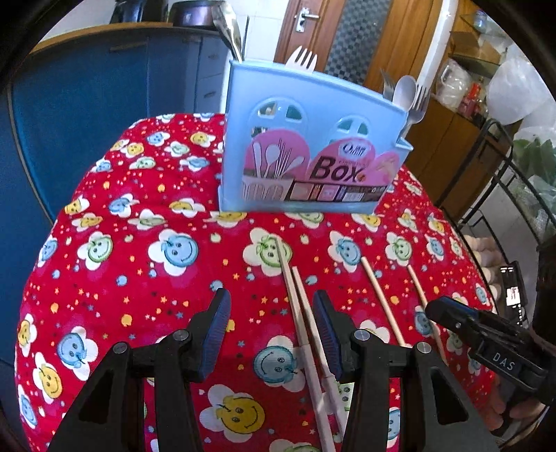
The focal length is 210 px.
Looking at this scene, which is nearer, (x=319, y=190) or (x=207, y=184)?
(x=319, y=190)

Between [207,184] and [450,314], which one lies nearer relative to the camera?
[450,314]

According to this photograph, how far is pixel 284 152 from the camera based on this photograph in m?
0.15

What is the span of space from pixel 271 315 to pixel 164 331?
0.248 ft

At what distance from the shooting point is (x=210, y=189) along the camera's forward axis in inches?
8.88

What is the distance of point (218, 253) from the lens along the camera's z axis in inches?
6.23

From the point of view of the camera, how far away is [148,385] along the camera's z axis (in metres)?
0.09

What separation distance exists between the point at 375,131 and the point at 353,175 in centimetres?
4.9

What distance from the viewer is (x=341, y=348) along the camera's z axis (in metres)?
0.07

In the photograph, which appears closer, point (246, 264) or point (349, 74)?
point (246, 264)

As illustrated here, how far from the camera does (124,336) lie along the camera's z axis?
0.355 feet

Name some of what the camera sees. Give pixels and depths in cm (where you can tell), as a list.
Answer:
- wooden door [347, 35]
- light blue utensil box [312, 153]: 15.7 cm
- red flowered tablecloth [138, 271]: 13.6 cm
- blue cabinet [87, 104]

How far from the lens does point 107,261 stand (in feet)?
0.43

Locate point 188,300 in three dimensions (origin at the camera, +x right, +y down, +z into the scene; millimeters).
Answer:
(-60, 44, 139)

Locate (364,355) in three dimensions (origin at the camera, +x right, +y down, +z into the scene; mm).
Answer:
(33, 42, 65)

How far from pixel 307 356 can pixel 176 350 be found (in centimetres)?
9.2

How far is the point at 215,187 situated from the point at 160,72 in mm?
667

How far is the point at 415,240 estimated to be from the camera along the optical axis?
8.64 inches
